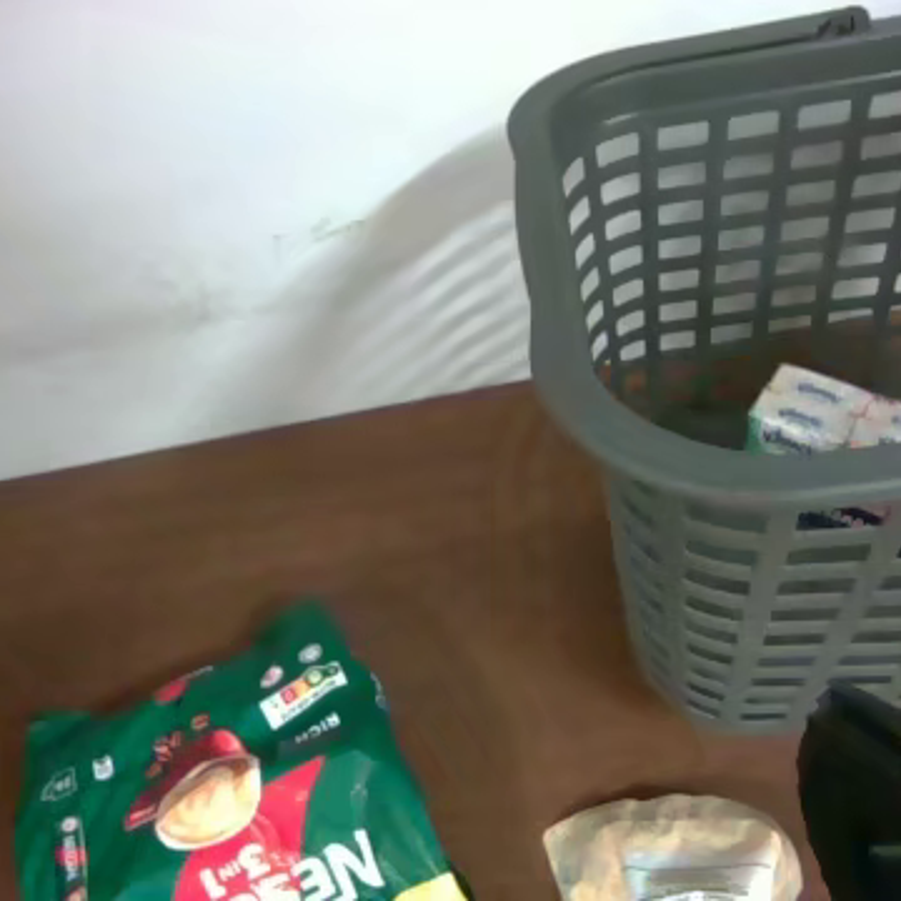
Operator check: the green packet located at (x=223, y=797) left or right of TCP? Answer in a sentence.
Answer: The lateral correction needed for the green packet located at (x=223, y=797) is to the left.
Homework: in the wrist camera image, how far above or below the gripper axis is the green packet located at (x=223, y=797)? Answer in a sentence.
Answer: In the tool frame, the up-or-down offset from the tool line to the green packet located at (x=223, y=797) is 0.258 m down.
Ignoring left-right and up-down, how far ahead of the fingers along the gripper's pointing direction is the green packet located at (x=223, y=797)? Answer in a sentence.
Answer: Measured along the approach axis, the fingertips are short of the green packet located at (x=223, y=797) by 0.214 m.
